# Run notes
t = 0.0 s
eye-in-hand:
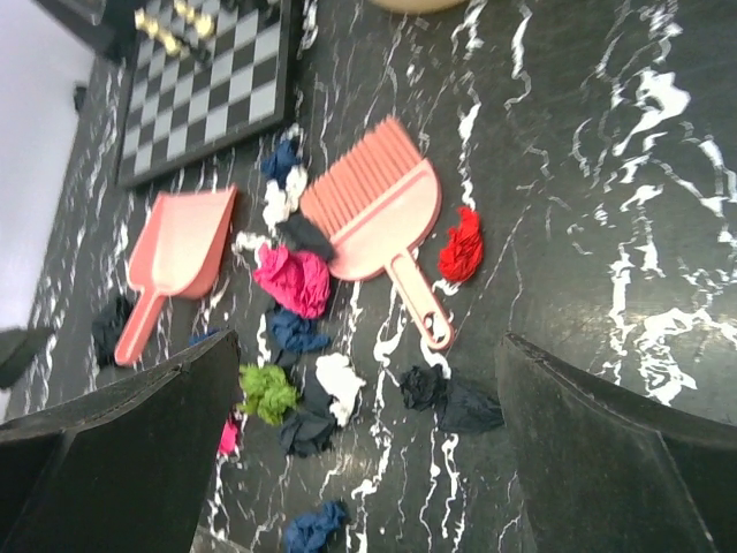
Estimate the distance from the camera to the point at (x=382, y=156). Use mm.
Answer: 374 mm
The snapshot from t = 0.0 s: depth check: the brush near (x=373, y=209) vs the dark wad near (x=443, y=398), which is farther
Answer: The brush
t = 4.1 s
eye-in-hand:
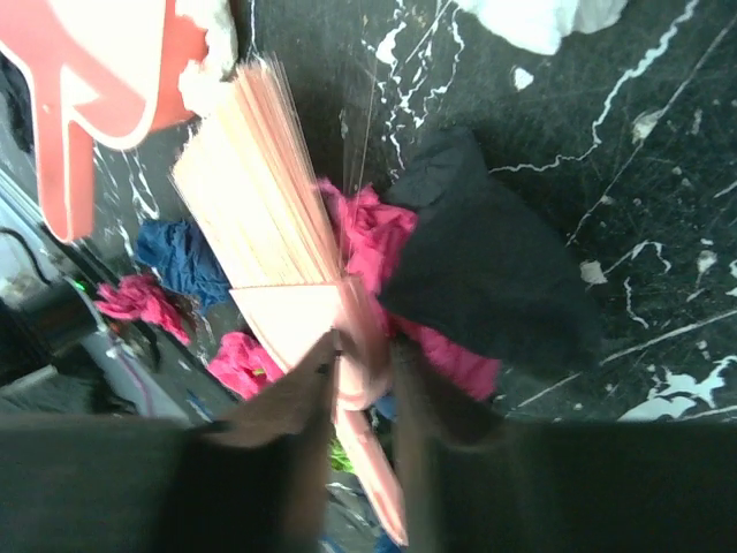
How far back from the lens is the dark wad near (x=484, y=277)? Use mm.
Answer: 111 mm
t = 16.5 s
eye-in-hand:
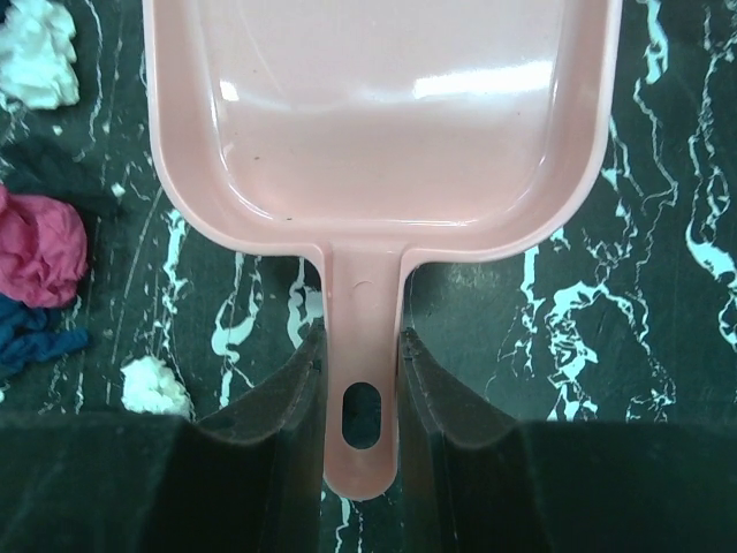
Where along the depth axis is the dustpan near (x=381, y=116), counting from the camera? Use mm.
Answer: 157 mm
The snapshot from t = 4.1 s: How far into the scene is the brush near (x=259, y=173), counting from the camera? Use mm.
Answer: 142 mm
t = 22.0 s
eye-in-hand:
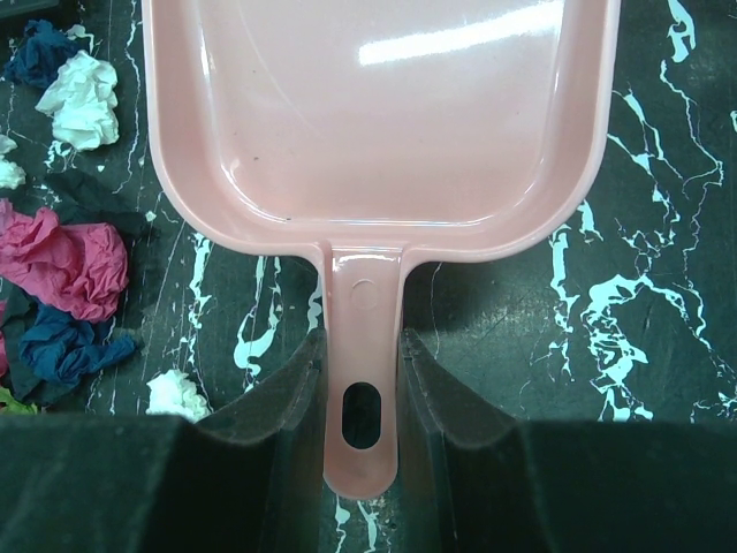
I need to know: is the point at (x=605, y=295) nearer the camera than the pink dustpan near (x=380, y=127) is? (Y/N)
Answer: N
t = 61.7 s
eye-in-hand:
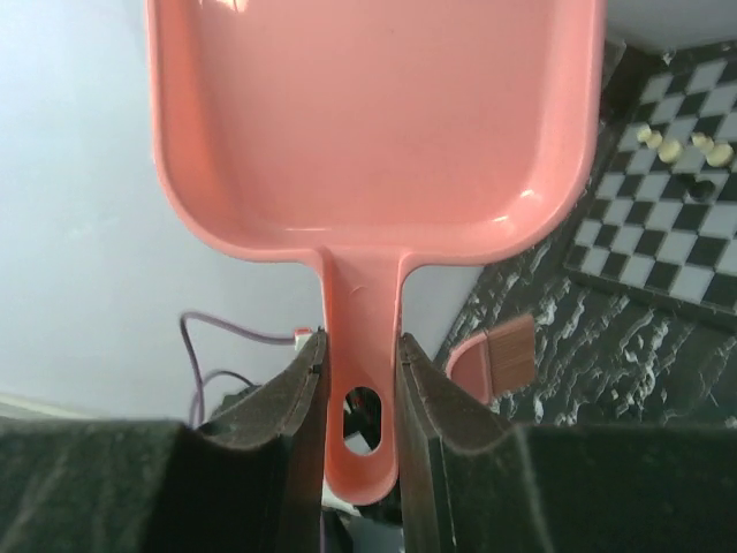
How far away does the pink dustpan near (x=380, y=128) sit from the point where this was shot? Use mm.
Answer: 159 mm
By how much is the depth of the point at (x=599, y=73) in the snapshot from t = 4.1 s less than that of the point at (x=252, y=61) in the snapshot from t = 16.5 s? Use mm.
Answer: 68 mm
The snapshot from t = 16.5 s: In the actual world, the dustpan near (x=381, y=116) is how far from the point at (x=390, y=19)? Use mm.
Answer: 32 mm
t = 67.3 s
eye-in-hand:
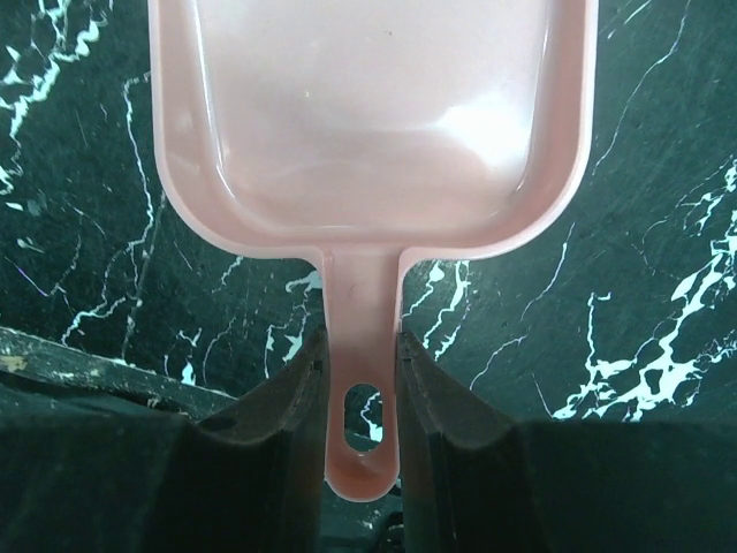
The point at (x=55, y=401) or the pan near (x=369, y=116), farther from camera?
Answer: The point at (x=55, y=401)
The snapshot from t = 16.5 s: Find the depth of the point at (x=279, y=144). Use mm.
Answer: 161 mm
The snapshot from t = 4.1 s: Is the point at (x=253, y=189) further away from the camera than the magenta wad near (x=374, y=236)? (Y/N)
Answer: Y
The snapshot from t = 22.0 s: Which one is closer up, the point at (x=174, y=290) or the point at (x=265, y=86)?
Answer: The point at (x=265, y=86)
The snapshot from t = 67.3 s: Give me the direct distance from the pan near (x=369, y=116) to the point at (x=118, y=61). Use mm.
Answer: 105 mm
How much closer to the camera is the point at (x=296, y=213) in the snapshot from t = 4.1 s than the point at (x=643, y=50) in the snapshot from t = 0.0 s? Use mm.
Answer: 149 mm
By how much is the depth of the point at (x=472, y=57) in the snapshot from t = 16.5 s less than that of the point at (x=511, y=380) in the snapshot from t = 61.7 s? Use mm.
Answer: 411 mm
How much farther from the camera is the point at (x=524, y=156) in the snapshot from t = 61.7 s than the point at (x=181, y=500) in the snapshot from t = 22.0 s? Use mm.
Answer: 121 mm
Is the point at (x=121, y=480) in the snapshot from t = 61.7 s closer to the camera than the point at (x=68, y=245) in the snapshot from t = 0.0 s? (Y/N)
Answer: Y
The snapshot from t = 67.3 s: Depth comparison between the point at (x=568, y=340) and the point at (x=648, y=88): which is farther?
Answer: The point at (x=568, y=340)
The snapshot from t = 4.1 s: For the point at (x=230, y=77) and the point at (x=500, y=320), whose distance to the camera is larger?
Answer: The point at (x=230, y=77)
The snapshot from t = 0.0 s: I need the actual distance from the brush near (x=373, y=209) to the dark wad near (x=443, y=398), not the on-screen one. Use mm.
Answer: 158 mm
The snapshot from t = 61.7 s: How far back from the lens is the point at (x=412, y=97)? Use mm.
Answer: 156 mm
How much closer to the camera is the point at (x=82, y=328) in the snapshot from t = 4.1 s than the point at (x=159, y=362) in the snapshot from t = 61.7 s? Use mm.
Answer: 481 mm
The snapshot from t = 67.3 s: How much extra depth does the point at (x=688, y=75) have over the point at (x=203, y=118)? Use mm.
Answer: 26 mm
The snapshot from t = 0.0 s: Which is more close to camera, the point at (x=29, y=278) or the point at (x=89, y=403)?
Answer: The point at (x=89, y=403)
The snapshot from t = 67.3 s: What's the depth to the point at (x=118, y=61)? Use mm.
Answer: 177 mm
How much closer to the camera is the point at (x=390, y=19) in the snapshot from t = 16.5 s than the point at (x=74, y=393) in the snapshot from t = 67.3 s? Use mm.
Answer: 88 mm
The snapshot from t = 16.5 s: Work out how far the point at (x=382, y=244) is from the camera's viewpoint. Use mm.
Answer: 142 mm
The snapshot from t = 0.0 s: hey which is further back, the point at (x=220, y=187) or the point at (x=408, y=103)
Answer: The point at (x=220, y=187)
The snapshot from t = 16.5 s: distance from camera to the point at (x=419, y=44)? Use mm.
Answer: 151 mm
